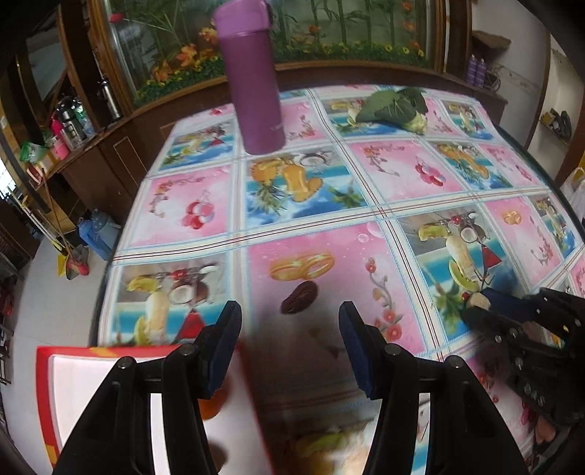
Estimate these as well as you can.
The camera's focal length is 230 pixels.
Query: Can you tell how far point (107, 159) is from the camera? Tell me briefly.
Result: Along the camera's viewing axis, point (107, 159) is 883 millimeters out.
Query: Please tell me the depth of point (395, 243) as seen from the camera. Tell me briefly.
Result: The z-distance from the camera to point (395, 243) is 192 millimeters.
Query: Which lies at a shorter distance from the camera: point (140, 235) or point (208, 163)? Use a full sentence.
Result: When point (140, 235) and point (208, 163) are compared by distance to the camera, the closer is point (140, 235).
